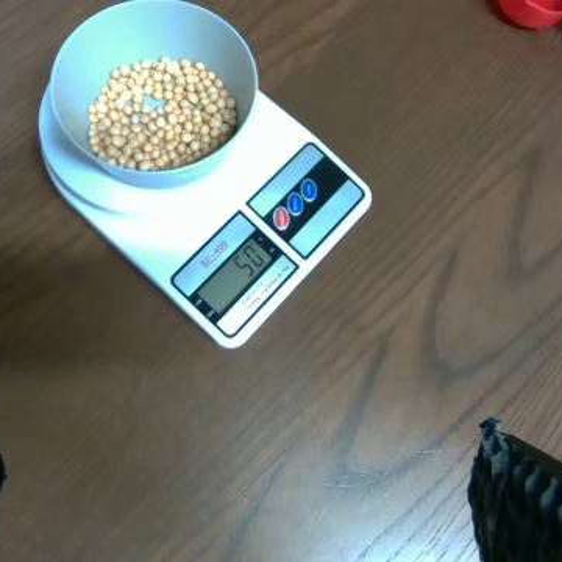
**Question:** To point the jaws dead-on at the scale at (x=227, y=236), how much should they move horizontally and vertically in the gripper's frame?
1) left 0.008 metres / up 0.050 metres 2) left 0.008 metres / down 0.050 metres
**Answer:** 2

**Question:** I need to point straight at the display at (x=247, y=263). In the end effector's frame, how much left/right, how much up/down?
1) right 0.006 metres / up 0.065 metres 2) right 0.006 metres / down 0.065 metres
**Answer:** 2

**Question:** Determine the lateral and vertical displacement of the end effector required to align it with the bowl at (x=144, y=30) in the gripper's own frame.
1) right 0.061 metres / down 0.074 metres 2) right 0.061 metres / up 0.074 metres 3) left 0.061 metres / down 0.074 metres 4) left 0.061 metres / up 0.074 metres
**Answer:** 4

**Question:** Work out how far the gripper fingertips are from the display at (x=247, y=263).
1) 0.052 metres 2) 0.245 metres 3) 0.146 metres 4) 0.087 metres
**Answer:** 2

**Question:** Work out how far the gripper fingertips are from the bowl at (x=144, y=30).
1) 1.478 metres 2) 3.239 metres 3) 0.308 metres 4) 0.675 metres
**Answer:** 3

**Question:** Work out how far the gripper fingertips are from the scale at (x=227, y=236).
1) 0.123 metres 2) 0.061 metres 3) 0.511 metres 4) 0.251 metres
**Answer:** 4

